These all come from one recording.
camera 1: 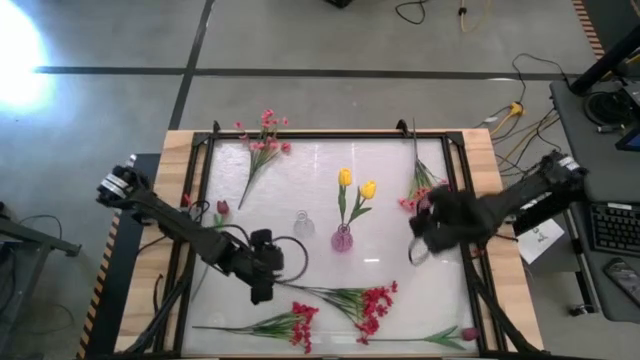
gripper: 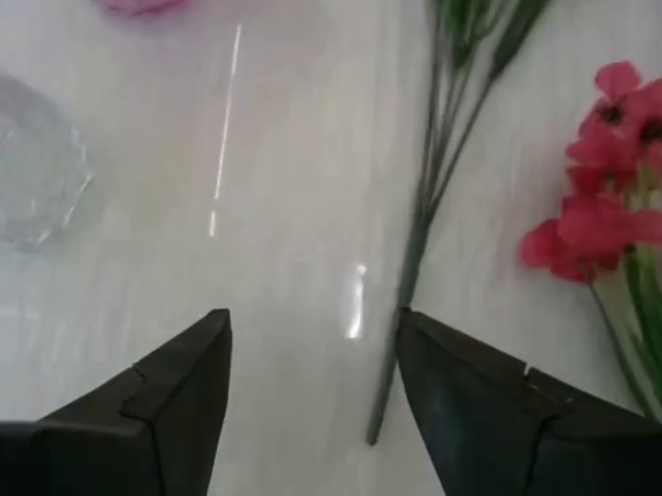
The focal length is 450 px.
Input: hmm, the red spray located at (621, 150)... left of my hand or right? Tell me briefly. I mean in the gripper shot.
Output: Hmm, right.
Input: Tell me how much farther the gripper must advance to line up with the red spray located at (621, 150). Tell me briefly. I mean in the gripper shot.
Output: The red spray located at (621, 150) is 0.074 meters ahead.
